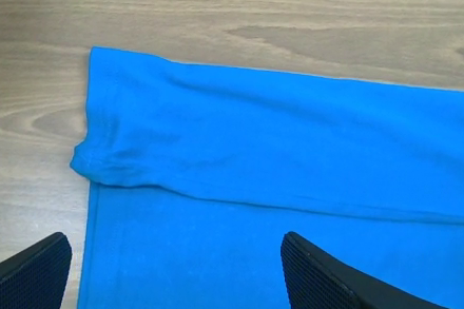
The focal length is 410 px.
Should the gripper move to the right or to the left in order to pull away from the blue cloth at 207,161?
Left
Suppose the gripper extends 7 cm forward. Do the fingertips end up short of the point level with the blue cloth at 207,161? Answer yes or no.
Yes
